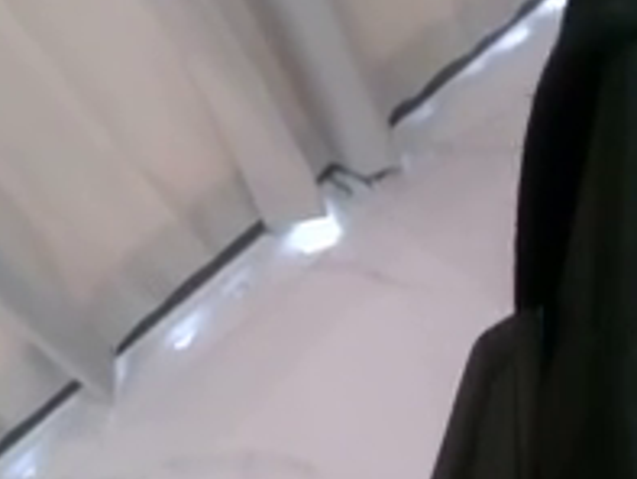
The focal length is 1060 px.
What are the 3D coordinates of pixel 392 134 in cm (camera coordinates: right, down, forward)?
(12.3, -16.1, 167.8)

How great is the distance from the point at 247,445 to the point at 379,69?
0.633m

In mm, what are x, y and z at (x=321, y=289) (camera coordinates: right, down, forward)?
(11, 78, 1596)

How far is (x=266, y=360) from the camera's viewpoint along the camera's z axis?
5.055ft

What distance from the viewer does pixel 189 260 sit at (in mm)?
1659

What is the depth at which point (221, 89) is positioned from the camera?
151.7cm

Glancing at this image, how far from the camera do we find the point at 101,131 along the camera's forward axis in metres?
1.499

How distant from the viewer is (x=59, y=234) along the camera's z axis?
5.013 feet

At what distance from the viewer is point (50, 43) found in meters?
1.406

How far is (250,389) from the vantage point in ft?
4.971

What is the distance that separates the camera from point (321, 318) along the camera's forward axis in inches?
61.28

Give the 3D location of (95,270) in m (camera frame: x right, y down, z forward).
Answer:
(-0.313, 0.049, 1.582)

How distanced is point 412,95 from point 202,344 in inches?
21.26

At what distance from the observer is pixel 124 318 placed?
162.0cm
